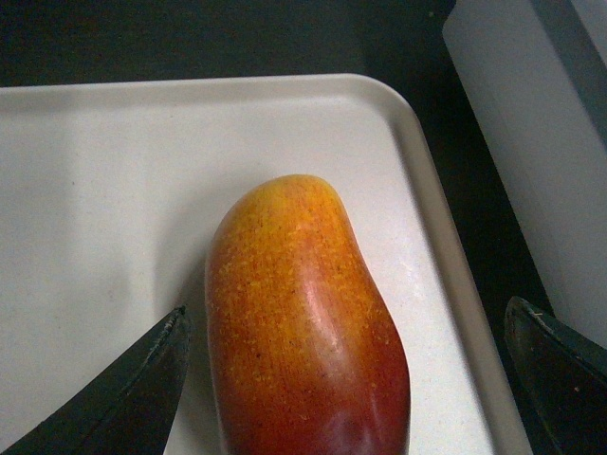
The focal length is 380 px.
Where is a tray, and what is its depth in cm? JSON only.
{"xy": [123, 175], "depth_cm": 16.8}
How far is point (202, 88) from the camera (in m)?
0.180
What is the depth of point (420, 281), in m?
0.172
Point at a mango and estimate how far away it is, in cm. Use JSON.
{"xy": [310, 372], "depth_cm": 9.6}
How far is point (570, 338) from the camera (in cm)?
8.1
